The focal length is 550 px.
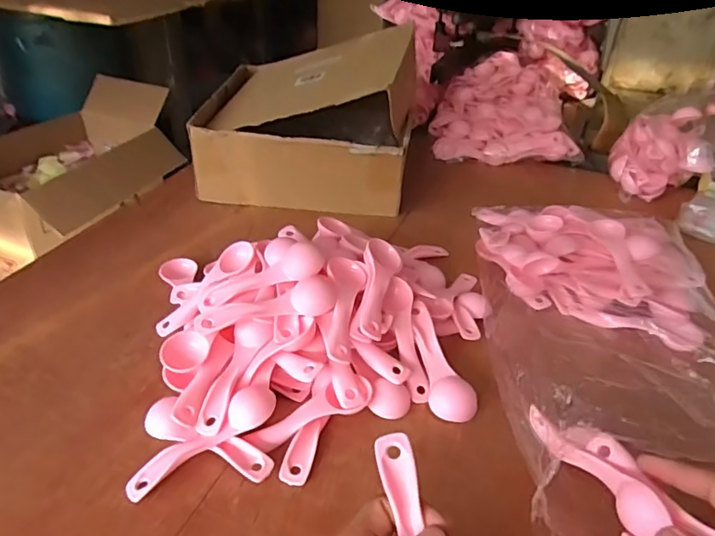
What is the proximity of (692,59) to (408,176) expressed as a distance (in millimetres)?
571

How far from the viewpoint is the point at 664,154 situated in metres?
0.734

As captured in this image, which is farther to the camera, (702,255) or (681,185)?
(681,185)

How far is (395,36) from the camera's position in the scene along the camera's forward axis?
735 mm

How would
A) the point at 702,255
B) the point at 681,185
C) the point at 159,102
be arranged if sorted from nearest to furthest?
the point at 702,255
the point at 681,185
the point at 159,102

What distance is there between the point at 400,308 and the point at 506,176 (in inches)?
17.37

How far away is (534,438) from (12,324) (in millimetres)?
465

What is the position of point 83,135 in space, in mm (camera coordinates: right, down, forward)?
(-1238, -599, 2490)

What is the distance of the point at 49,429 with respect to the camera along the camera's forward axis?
41.1 cm

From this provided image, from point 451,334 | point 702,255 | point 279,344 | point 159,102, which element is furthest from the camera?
point 159,102

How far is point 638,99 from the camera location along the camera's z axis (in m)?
1.021

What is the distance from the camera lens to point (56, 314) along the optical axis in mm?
522

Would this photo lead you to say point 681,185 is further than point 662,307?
Yes

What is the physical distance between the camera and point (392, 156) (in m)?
0.642

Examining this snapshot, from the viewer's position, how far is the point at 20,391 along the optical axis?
1.472 ft

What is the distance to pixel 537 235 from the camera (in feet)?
1.957

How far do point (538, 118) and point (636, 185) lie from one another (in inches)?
7.91

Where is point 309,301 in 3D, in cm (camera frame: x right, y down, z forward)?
(-3.9, 2.7, 44.1)

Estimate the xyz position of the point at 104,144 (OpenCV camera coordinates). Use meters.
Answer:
(-1.122, -0.549, 2.439)

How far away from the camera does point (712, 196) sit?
71.2cm

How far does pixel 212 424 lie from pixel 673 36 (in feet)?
3.310

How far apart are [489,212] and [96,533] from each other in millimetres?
517

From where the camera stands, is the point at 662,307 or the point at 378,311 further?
the point at 662,307
